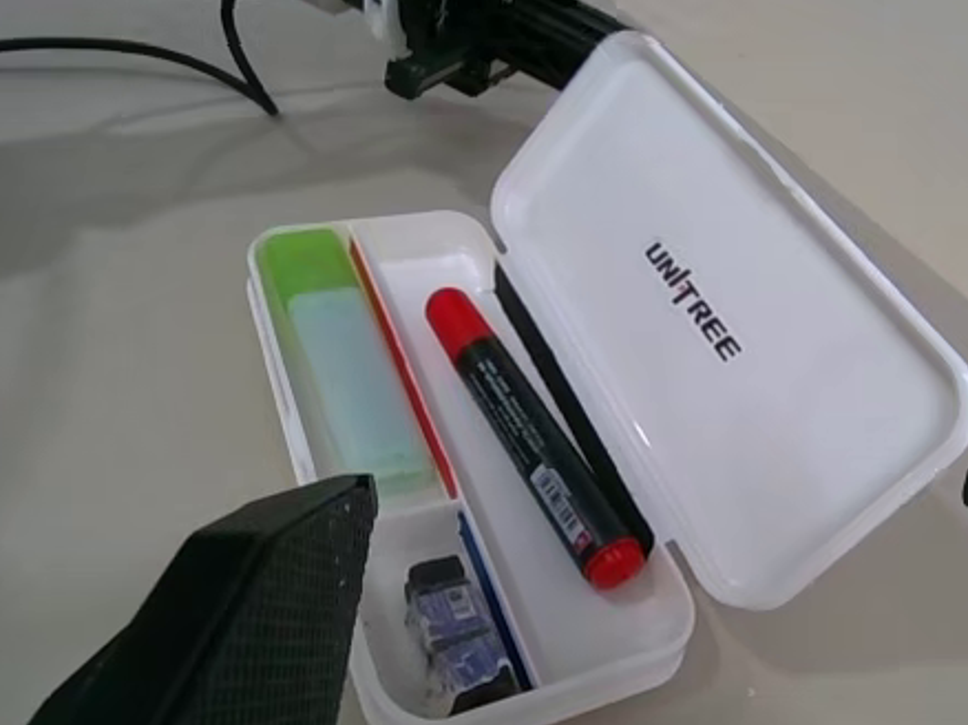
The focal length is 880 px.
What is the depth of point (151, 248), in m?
0.315
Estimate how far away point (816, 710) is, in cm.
23.1
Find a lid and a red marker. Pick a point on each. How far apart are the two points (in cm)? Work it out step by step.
Lid: at (772, 398), depth ≈ 23.2 cm
Red marker: at (604, 549), depth ≈ 23.6 cm
Offset across the image ≈ 6.0 cm
Depth offset = 23.6 − 23.2 = 0.4 cm
Total distance = √(offset across the image² + depth offset²) = √(6.0² + 0.4²) = 6.0 cm
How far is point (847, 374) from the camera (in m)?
0.216
